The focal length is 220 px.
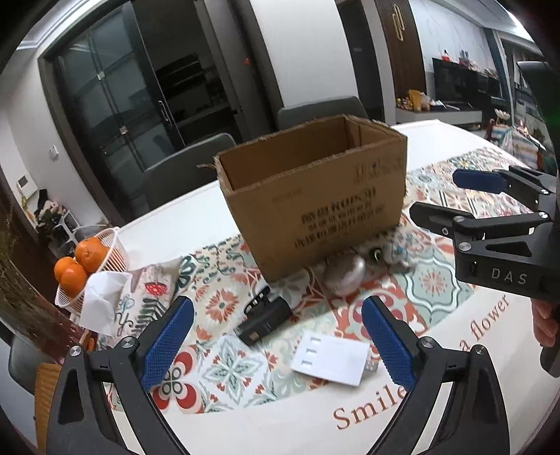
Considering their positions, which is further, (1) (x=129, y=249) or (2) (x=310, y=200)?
(1) (x=129, y=249)

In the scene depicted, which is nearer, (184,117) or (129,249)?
(129,249)

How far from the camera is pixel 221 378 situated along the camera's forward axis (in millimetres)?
210

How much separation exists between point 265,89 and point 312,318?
1468 millimetres

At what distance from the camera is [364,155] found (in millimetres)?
207

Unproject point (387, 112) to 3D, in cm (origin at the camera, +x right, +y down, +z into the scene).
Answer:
(150.6, -172.5, 231.0)

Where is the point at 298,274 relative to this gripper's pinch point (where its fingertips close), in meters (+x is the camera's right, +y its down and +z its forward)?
(0.029, 0.016, 0.166)

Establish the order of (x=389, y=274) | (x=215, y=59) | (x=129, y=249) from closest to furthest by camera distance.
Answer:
(x=389, y=274), (x=129, y=249), (x=215, y=59)

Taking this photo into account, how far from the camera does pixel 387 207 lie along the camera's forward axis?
269mm

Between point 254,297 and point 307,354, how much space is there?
0.102 m

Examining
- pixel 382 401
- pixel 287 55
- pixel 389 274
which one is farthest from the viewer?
pixel 287 55

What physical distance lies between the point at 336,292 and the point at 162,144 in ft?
5.007

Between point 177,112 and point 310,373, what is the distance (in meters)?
3.551

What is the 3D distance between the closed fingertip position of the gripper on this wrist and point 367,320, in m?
0.057

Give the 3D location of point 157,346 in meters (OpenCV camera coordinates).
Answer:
(-0.050, 0.045, 0.071)

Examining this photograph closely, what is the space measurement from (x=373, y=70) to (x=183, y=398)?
3.455 metres

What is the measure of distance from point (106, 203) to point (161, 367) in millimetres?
1815

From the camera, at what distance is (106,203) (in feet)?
4.252

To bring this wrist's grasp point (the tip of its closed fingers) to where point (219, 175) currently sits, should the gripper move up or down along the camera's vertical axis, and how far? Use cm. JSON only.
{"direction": "up", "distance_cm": 10.7}

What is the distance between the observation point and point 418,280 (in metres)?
0.232

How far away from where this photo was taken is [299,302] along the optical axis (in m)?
0.264

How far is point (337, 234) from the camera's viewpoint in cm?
27.3

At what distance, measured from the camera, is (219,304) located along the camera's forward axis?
0.293 meters

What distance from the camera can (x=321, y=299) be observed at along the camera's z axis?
0.851ft

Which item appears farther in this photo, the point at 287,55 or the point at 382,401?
the point at 287,55

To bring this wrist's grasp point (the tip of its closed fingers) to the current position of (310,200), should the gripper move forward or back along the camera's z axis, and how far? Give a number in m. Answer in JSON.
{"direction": "forward", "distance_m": 0.095}

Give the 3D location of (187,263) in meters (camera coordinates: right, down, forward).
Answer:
(-0.169, 0.048, 0.377)
